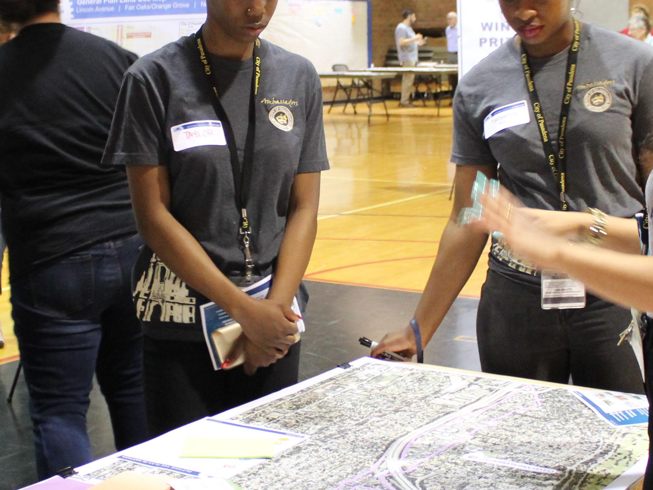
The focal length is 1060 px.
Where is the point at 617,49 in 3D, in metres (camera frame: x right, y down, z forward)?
(0.57, -0.38, 2.10)

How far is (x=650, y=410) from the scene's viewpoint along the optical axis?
1.45m

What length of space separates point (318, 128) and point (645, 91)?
0.65 metres

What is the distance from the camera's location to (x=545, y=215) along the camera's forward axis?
1610 millimetres

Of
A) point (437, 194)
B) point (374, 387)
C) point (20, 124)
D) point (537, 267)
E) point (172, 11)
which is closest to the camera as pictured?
point (537, 267)

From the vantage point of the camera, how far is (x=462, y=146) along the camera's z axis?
7.28 feet

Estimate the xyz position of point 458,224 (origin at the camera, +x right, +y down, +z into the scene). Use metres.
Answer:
(0.27, -0.04, 2.15)

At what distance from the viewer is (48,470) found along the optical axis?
2.44 metres

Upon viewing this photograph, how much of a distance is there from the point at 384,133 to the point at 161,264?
1148 cm

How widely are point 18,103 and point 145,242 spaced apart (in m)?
0.54

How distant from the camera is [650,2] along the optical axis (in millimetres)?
16889

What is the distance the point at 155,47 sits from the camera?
15.0 feet

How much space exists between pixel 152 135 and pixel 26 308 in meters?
0.65

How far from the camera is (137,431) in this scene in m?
2.60

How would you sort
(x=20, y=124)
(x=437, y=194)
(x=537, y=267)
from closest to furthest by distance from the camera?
1. (x=537, y=267)
2. (x=20, y=124)
3. (x=437, y=194)

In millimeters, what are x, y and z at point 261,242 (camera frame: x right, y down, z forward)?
(-127, -6, 2073)

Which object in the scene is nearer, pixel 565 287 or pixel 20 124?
pixel 565 287

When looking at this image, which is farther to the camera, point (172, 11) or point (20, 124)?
point (172, 11)

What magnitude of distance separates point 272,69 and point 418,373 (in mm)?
666

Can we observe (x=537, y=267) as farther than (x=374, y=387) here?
No

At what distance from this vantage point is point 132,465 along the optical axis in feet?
5.17

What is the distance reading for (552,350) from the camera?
6.86ft

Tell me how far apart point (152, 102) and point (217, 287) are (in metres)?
0.38
